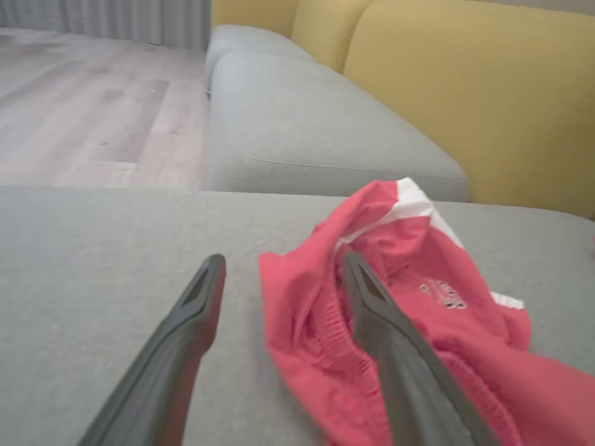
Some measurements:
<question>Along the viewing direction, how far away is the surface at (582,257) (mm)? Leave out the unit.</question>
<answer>394</answer>
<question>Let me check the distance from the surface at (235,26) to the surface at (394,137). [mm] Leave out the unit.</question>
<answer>2075</answer>
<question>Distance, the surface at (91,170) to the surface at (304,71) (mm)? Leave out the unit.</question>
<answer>839</answer>
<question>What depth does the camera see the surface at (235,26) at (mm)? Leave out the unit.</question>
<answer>2233</answer>
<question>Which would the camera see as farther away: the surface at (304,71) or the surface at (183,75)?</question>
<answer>surface at (183,75)</answer>
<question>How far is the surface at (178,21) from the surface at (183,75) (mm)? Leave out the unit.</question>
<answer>1294</answer>
